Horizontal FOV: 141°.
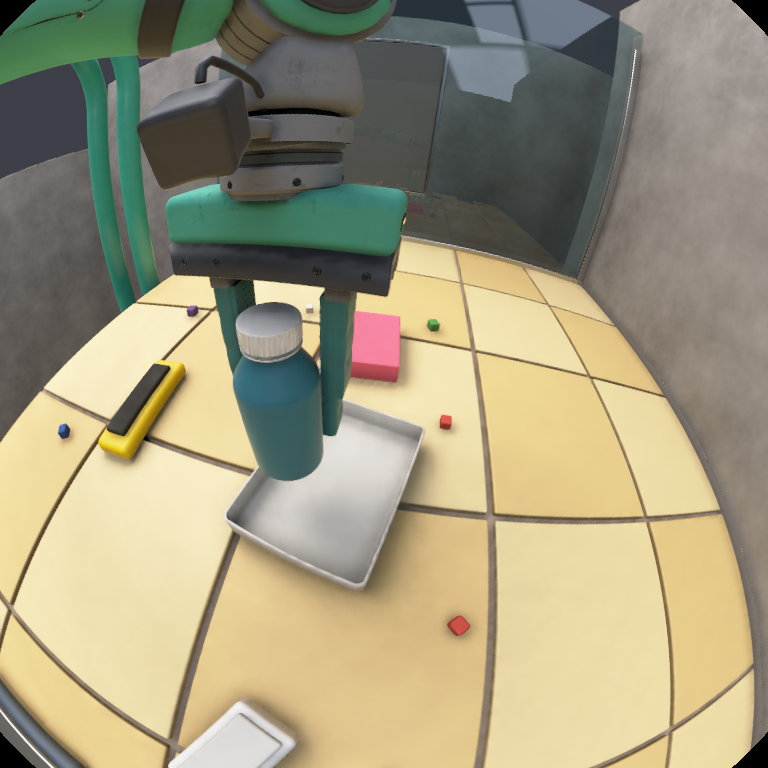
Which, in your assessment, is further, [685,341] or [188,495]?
[685,341]

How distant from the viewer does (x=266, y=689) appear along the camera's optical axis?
0.497 feet

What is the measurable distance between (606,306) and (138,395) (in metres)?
1.169

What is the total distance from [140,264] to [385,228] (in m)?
0.828

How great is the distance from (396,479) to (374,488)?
0.087 ft

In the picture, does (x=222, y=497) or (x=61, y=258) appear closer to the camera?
(x=222, y=497)

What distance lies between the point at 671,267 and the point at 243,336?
89.7 cm

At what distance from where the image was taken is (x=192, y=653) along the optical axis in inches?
6.29

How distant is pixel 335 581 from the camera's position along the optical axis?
0.224 metres

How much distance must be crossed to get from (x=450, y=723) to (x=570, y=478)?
1.037 ft

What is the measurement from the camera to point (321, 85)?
0.084 metres

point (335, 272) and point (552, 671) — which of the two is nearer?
point (335, 272)

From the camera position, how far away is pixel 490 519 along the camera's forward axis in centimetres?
30.6

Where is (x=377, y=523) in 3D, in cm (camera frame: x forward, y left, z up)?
(28.2, 0.6, -13.5)

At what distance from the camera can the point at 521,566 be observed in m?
0.258

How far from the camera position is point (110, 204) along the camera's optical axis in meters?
0.504

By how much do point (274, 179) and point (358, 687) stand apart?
0.335 meters

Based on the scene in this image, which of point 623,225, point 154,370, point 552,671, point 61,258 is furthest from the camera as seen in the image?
point 61,258

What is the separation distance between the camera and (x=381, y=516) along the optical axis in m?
0.288

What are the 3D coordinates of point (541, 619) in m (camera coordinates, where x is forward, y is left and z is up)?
(0.213, -0.152, -0.227)

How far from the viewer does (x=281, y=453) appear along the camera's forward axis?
0.201 m

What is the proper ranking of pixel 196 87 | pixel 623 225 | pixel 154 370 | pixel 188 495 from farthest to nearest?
pixel 623 225 > pixel 154 370 > pixel 188 495 > pixel 196 87

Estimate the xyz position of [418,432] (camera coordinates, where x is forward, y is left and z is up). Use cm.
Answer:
(35.3, -3.9, -5.5)
